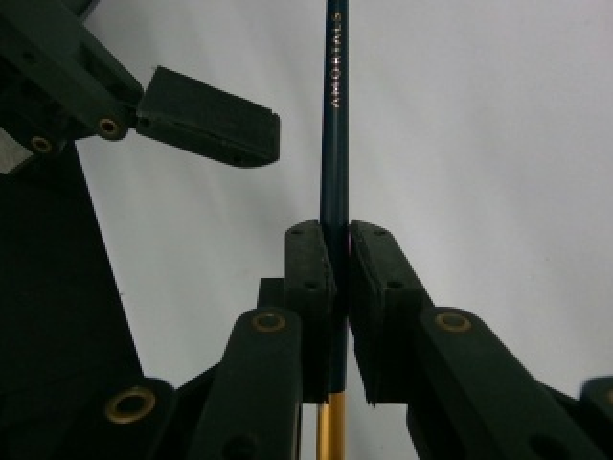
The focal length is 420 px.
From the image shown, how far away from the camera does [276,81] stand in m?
0.21

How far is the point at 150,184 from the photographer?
225mm

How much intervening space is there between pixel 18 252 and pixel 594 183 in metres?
0.31

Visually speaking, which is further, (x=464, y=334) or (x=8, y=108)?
(x=8, y=108)

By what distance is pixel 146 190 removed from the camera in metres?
0.23

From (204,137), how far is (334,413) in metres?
0.08

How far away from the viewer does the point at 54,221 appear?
254 mm

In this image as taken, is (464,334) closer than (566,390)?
Yes

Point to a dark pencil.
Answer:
(334, 123)

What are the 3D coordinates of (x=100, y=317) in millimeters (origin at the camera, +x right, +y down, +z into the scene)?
(-117, 50, 233)

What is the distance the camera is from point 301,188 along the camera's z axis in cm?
20.8

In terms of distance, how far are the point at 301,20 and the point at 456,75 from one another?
0.08 m

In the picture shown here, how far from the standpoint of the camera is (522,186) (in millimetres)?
187

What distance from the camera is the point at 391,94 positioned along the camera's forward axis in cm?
20.2

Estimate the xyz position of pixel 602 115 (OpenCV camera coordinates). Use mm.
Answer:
(129, -50, 182)

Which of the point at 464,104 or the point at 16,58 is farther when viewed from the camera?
the point at 464,104

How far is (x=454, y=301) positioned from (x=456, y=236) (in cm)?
3.0

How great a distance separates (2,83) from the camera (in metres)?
0.11
